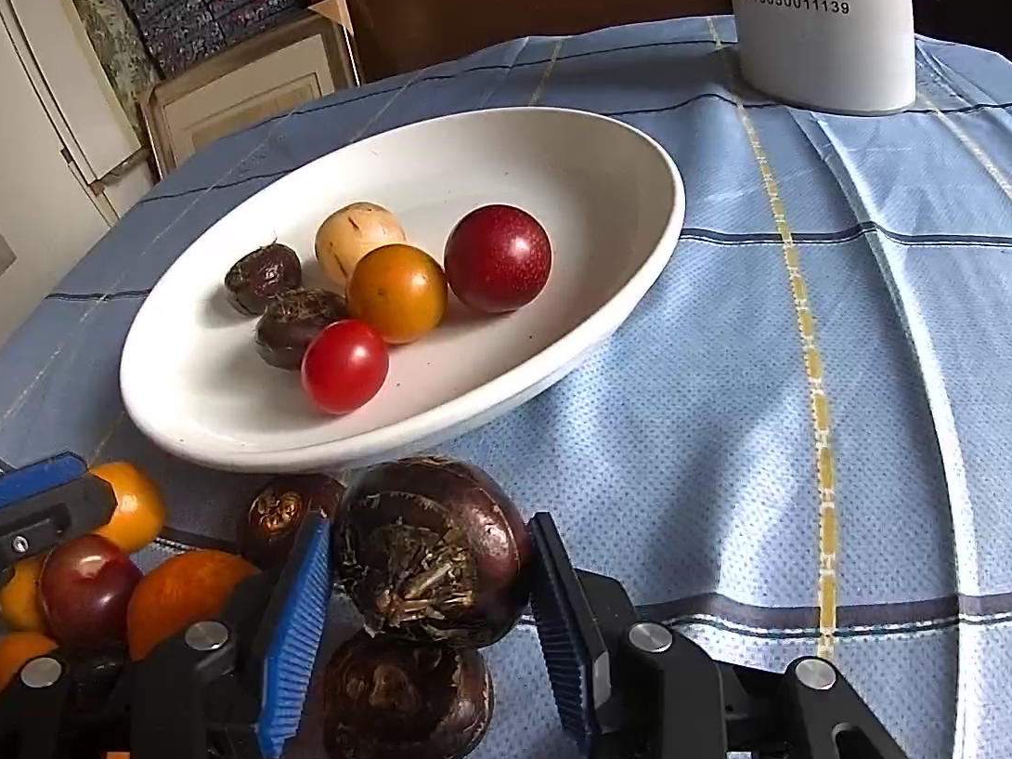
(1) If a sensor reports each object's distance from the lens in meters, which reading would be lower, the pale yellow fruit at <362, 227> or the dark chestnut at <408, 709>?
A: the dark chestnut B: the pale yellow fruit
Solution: A
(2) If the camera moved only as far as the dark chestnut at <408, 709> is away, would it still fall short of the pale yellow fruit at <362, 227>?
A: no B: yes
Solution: B
